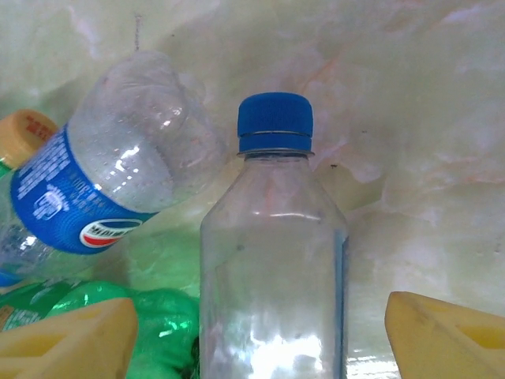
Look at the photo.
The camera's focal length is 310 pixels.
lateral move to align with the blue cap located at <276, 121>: 0.6 cm to the right
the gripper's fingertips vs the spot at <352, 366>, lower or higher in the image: Higher
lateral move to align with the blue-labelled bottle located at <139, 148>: 4.5 cm to the left
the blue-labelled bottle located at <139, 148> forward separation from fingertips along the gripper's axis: 4.1 cm
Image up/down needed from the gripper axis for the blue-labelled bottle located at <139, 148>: Up
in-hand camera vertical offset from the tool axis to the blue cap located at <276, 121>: 4.7 cm up
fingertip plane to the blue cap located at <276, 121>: 4.6 cm
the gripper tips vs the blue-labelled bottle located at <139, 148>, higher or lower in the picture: Lower
